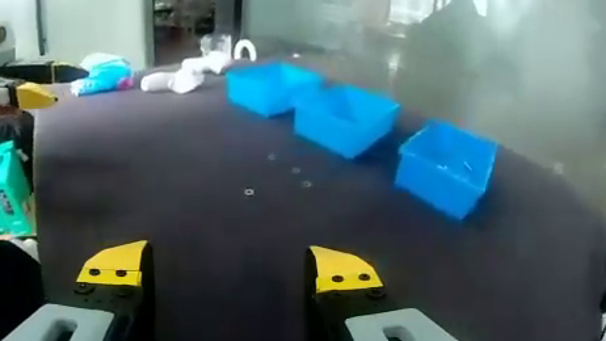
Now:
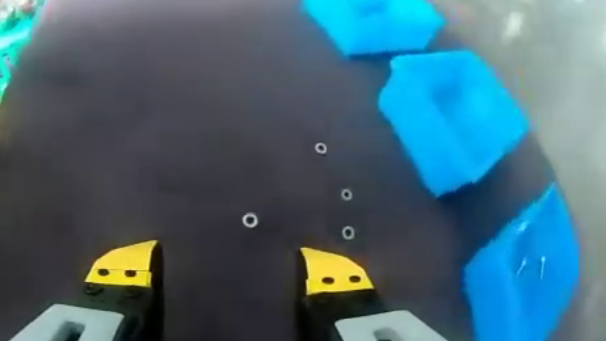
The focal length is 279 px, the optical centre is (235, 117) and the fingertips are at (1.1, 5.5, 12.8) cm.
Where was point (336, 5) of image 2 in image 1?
[250, 88]
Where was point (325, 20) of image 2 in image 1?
[246, 101]
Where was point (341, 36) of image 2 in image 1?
[260, 106]
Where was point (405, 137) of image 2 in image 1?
[321, 139]
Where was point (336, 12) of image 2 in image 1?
[252, 93]
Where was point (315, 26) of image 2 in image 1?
[241, 108]
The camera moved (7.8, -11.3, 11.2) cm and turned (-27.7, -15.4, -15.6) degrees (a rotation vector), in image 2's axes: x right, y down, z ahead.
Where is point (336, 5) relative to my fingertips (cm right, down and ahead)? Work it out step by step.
In image 1: (250, 88)
Lens distortion: too large to triangulate
Depth by eye ≈ 26.6 cm
Right of the camera ≈ 10.7 cm
Down from the camera ≈ -11.9 cm
From the fingertips = (right, down, depth) - fingertips = (10.7, -11.9, 26.6) - (1.1, 5.5, 12.8) = (9.6, -17.4, 13.8) cm
Is that point where the fingertips would close? no
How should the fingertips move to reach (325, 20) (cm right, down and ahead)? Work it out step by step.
In image 1: (246, 101)
Lens distortion: too large to triangulate
Depth by eye ≈ 29.4 cm
Right of the camera ≈ 10.3 cm
Down from the camera ≈ -11.2 cm
From the fingertips = (right, down, depth) - fingertips = (10.3, -11.2, 29.4) - (1.1, 5.5, 12.8) = (9.2, -16.7, 16.6) cm
Is that point where the fingertips would close? no
